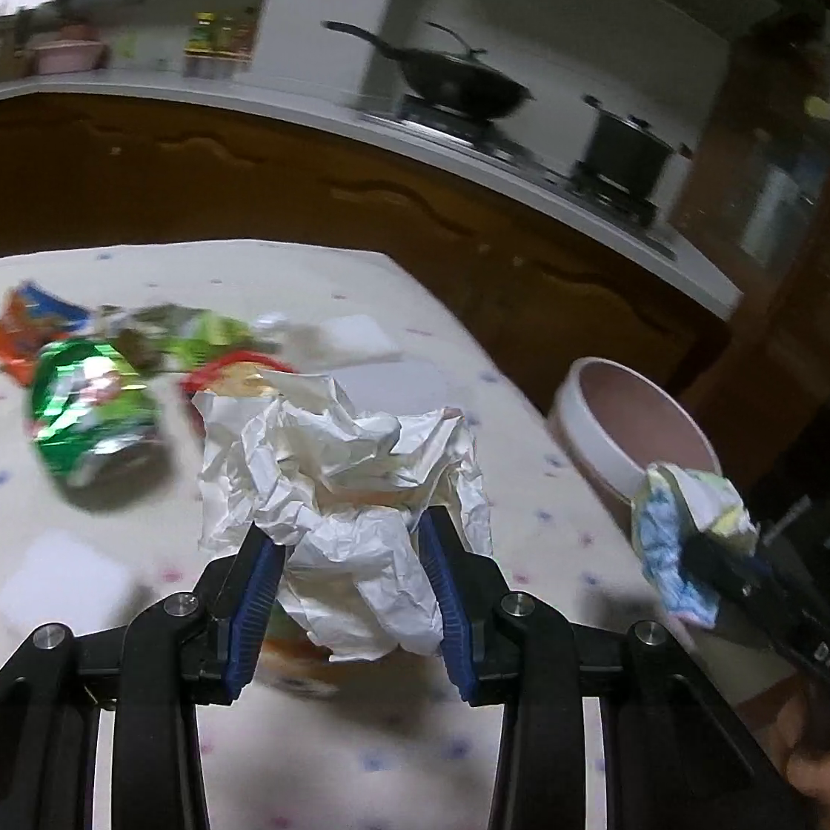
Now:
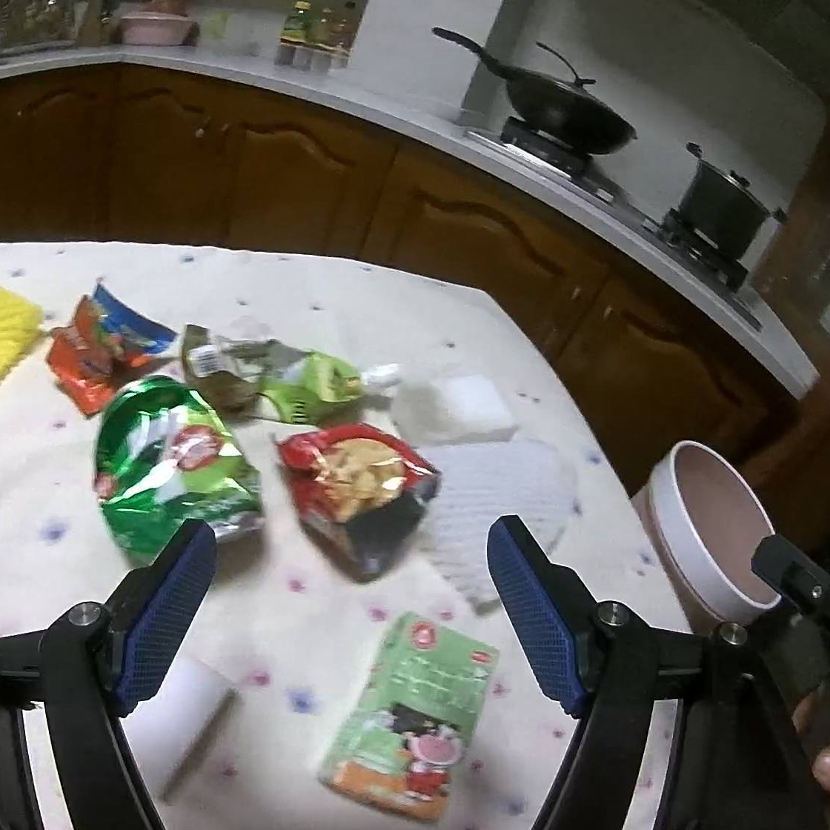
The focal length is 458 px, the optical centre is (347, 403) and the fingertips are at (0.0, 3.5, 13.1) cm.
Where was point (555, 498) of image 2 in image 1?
[441, 406]
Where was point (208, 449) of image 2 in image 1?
[116, 387]
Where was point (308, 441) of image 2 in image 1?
[200, 375]
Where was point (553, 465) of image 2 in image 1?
[442, 383]
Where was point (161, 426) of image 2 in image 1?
[76, 375]
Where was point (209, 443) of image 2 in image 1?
[116, 382]
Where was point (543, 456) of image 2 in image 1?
[429, 375]
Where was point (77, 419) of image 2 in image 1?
[15, 390]
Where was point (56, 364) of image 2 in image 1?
out of view
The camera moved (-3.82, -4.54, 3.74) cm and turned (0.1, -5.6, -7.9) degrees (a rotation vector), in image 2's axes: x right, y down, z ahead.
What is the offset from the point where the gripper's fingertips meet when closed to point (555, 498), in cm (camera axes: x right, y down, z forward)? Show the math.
In image 1: (441, 406)
Lens distortion: too large to triangulate
Estimated depth ≈ 25.6 cm
Right of the camera ≈ 12.7 cm
Down from the camera ≈ 5.8 cm
From the fingertips = (right, down, depth) - fingertips = (12.7, 5.8, 25.6) - (0.0, 3.5, 13.1) = (12.7, 2.3, 12.5) cm
Would closing now pinch that exact spot? no
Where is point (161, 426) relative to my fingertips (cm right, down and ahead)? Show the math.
In image 1: (76, 375)
Lens distortion: too large to triangulate
Estimated depth ≈ 20.2 cm
Right of the camera ≈ -8.7 cm
Down from the camera ≈ 1.1 cm
From the fingertips = (right, down, depth) - fingertips = (-8.7, 1.1, 20.2) - (0.0, 3.5, 13.1) = (-8.7, -2.4, 7.1) cm
Would closing now pinch that exact spot? no
